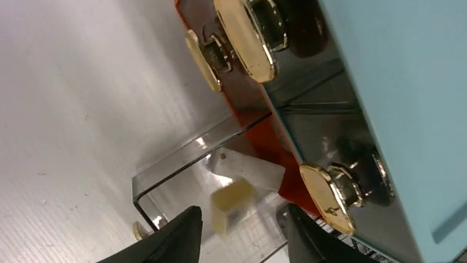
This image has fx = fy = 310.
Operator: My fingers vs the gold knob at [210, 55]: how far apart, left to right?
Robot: 0.020 m to the left
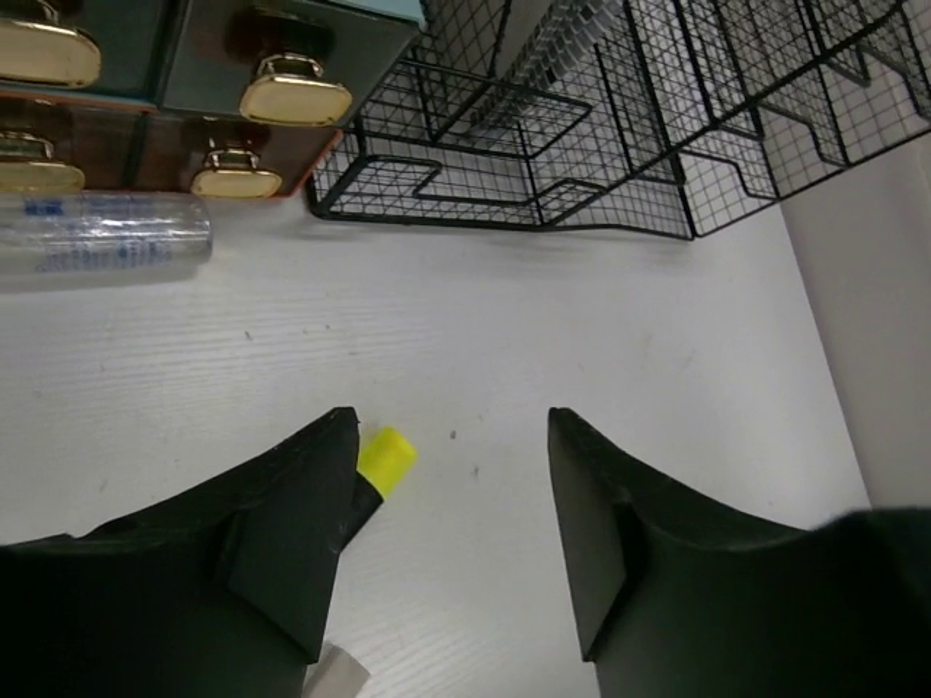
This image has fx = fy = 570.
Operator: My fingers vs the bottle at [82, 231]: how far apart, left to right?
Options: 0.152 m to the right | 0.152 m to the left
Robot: 0.152 m to the left
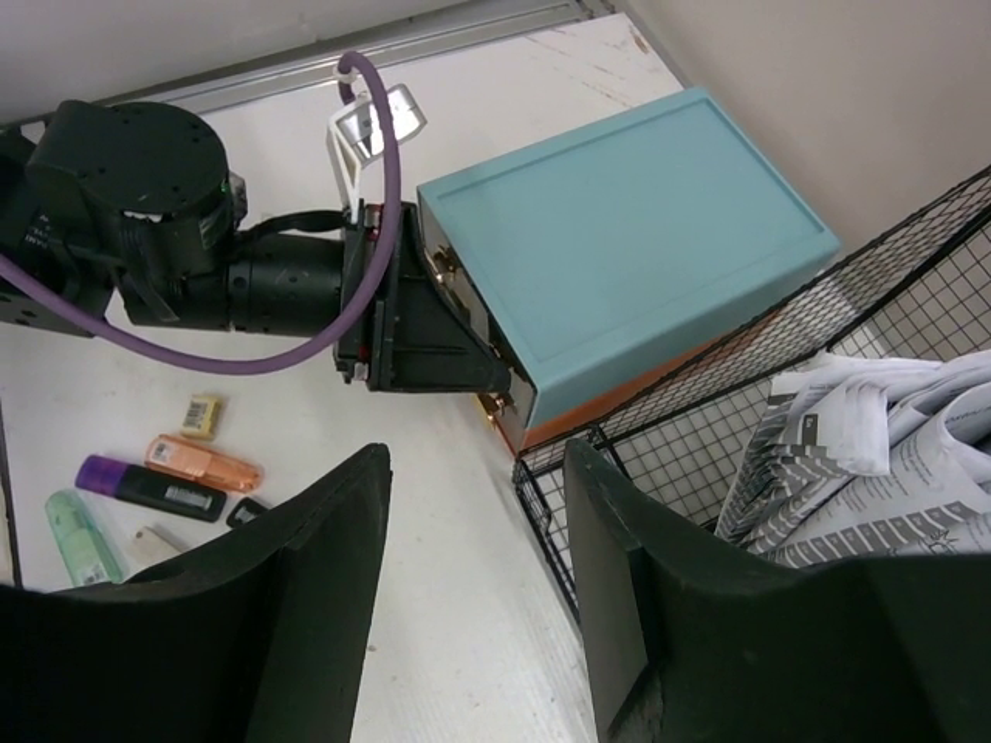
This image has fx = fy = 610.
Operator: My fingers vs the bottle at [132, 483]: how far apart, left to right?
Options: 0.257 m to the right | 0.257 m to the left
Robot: 0.257 m to the left
